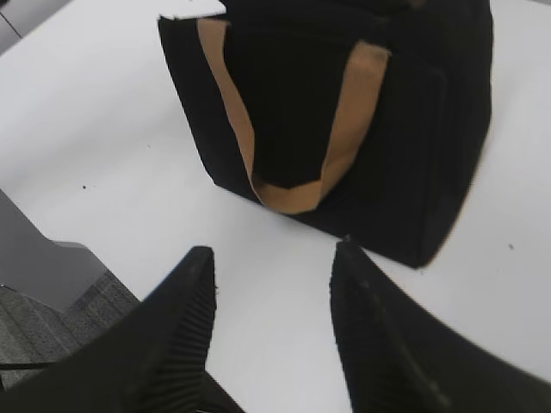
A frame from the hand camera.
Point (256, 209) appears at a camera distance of 46cm.
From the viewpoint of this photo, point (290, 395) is 35cm away.
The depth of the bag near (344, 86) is 29cm.
